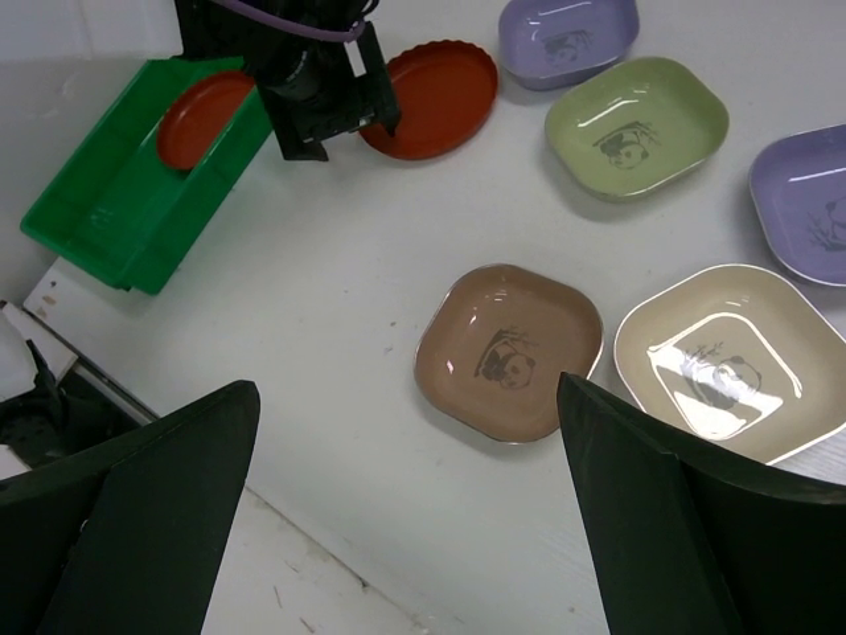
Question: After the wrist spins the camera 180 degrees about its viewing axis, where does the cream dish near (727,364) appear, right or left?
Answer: left

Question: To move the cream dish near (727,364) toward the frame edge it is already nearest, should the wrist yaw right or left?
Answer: left

